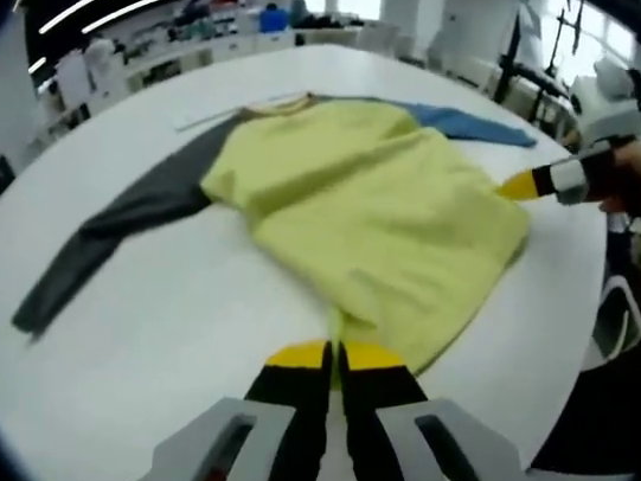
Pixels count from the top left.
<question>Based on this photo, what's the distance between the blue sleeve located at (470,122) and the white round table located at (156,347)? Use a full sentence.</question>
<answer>distance from the blue sleeve located at (470,122) to the white round table located at (156,347) is roughly 20.9 inches</answer>
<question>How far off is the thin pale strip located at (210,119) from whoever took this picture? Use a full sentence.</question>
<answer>The distance from the camera to the thin pale strip located at (210,119) is 14.1 inches.</answer>
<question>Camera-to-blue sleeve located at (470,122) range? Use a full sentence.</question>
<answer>The depth of the blue sleeve located at (470,122) is 14.2 inches.</answer>
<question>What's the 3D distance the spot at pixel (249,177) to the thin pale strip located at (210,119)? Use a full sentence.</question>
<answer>distance from the spot at pixel (249,177) to the thin pale strip located at (210,119) is roughly 9.6 inches</answer>
